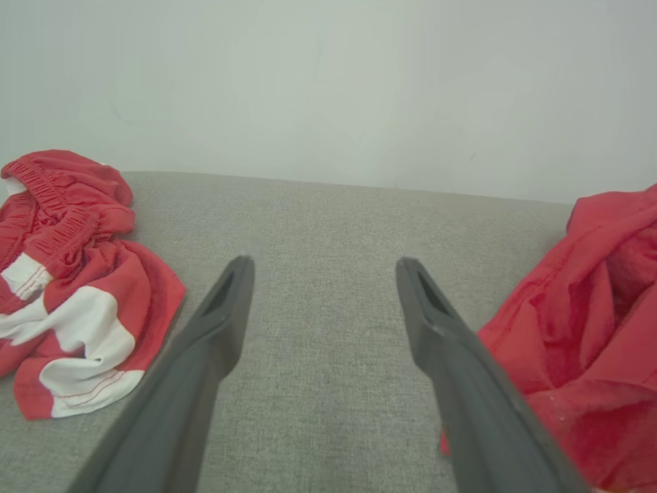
Hey, which is nearer the camera, the spot at pixel <209, 84> or the spot at pixel <223, 188>?
a) the spot at pixel <209, 84>
b) the spot at pixel <223, 188>
b)
Hey, which is nearer the camera, the spot at pixel <449, 389> or the spot at pixel <616, 259>?
a) the spot at pixel <616, 259>
b) the spot at pixel <449, 389>
b)
Hey, which is nearer the camera, the spot at pixel <109, 104> or the spot at pixel <642, 212>?
a) the spot at pixel <642, 212>
b) the spot at pixel <109, 104>
a)
What's the depth to the spot at pixel <233, 220>?
a) 0.17 m
b) 0.62 m
c) 1.16 m
d) 0.33 m
d)
How far off is the spot at pixel <209, 84> from the spot at pixel <223, 188>?
a) 0.39 m
b) 0.25 m
b)
